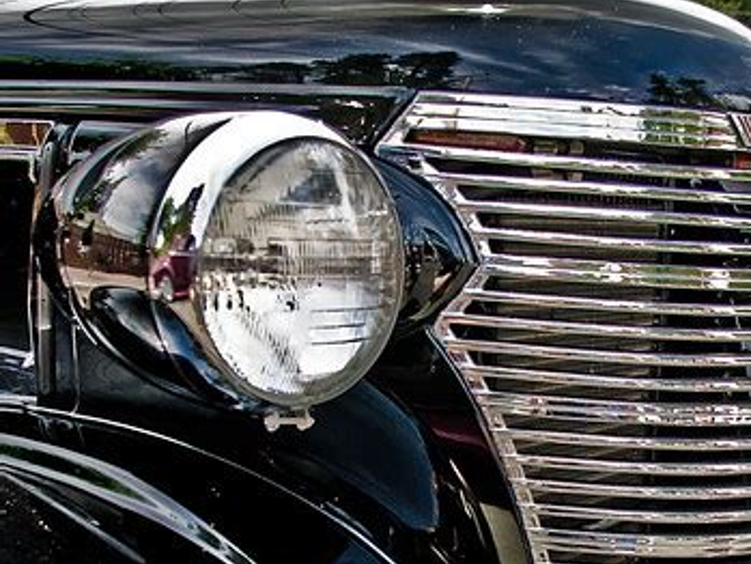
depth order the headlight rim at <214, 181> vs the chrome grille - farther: The chrome grille.
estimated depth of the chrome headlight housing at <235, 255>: 1.24 meters.
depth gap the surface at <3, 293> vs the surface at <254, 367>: 0.29 meters.
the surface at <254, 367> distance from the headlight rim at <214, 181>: 0.13 meters.
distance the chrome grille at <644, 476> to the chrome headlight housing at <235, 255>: 0.40 meters.
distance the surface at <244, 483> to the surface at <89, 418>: 0.16 meters.
